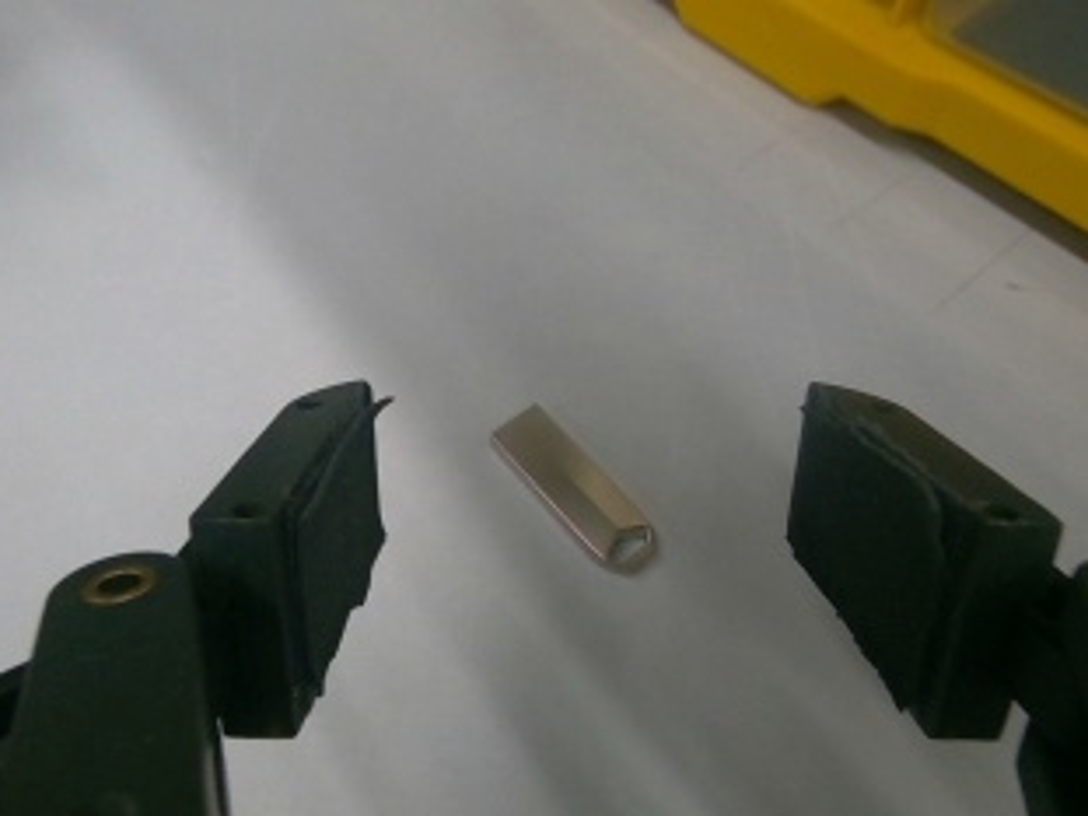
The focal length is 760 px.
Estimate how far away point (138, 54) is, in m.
0.226
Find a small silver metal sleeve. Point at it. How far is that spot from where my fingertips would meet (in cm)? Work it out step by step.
Where the fingertips would meet: pixel (586, 478), depth: about 11.2 cm
Small silver metal sleeve: pixel (575, 485), depth: about 14.6 cm
Forward = object depth - fingertip depth = 14.6 - 11.2 = 3.4 cm
Right of the fingertips: about 0.1 cm
Down from the fingertips: about 0.4 cm
Total distance = sqrt(forward^2 + right^2 + down^2) = sqrt(3.4^2 + 0.1^2 + 0.4^2) = 3.4 cm
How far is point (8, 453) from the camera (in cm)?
15.5
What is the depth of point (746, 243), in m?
0.181
